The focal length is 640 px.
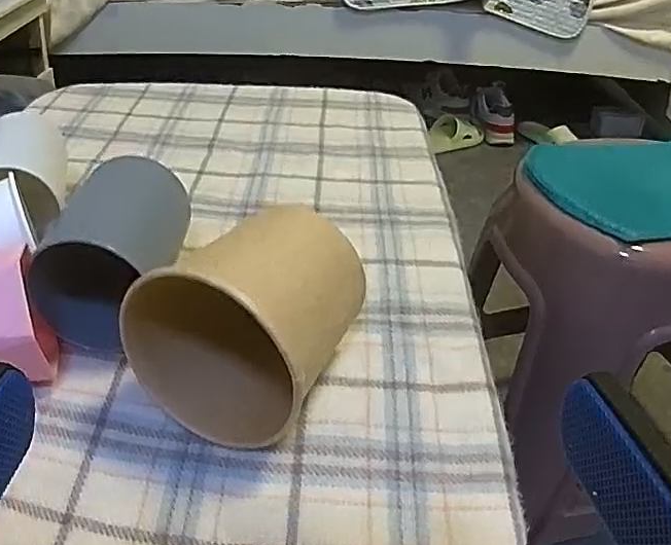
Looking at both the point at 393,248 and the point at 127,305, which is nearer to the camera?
the point at 127,305

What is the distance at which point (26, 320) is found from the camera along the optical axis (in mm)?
251

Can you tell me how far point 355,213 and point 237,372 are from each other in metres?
0.173

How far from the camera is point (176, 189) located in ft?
1.141

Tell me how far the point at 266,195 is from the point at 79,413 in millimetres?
222

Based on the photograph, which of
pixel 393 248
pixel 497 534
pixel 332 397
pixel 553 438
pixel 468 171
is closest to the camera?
pixel 497 534

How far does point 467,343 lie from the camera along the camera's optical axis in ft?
1.093

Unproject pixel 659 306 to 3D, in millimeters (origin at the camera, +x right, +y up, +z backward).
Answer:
(286, -38, -512)

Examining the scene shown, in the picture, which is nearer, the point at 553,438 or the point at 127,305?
the point at 127,305

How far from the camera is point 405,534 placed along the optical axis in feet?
0.785

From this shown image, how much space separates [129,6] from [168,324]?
135.5cm

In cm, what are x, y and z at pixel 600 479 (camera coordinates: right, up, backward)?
(4.2, -3.4, -9.2)

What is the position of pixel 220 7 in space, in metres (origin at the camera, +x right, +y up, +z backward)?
(-0.270, 0.624, -1.394)

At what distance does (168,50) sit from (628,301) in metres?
1.293

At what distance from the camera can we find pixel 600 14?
139.4cm

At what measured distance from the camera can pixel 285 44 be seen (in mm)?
1452

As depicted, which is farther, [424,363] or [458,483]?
[424,363]

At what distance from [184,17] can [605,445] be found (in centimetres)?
151.7

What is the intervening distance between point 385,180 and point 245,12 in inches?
43.33

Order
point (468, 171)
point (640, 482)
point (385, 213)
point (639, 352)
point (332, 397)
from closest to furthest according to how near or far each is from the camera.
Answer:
point (640, 482), point (332, 397), point (385, 213), point (639, 352), point (468, 171)

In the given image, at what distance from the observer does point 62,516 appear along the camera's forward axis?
0.755 feet

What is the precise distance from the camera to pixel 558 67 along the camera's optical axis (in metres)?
1.496

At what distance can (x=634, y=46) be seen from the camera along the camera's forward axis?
57.00 inches
